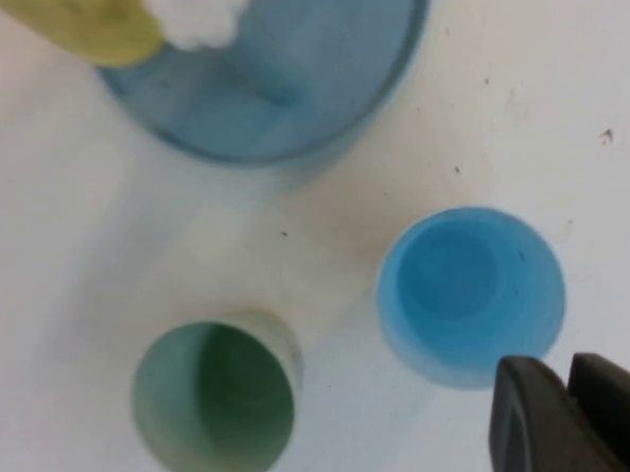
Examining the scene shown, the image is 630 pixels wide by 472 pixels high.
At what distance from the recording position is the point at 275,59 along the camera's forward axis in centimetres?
36.7

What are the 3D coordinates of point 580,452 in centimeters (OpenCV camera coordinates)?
(3.3, 2.7, 8.0)

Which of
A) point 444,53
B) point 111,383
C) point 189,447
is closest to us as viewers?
point 189,447

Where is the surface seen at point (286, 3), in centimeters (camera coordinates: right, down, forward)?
(-1.6, -13.2, 36.6)

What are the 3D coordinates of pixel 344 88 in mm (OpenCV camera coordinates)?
(16, -84, 364)

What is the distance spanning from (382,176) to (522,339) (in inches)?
4.67

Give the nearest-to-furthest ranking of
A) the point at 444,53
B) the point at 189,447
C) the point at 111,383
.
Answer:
the point at 189,447, the point at 444,53, the point at 111,383

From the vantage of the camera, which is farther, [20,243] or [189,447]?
[20,243]

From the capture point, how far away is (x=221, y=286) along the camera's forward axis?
39.2cm

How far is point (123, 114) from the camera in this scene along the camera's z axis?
15.50 inches

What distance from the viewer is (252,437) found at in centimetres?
33.4

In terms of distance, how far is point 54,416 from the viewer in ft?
1.371

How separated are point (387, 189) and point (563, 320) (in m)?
0.119

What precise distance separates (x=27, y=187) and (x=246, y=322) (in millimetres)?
177

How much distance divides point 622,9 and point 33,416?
42.7 centimetres

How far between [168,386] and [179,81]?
17.7 centimetres

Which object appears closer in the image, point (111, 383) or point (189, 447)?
point (189, 447)

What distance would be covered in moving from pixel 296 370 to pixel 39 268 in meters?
0.185

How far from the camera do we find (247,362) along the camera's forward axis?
1.225 feet

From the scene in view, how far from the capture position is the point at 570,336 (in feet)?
1.164

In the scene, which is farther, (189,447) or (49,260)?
(49,260)

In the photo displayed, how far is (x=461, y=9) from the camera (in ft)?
1.161

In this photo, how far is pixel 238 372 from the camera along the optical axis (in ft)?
1.226
